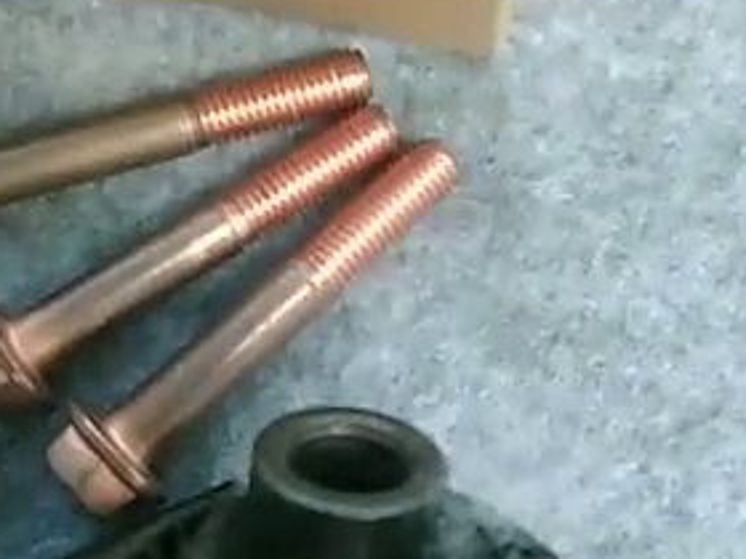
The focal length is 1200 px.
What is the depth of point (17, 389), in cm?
17.3
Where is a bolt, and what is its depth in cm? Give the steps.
Position in the image: (99, 453)
Endpoints: (67, 484), (419, 218)
Span in pixels = sqrt((419 - 67)^2 + (484 - 218)^2) = 441 px
Real span: about 6.5 cm
Distance from the camera = focal length * real span / span in pixels = 1200 * 6.5 / 441 = 17.7 cm
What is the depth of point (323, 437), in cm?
12.1
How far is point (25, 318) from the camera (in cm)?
17.6
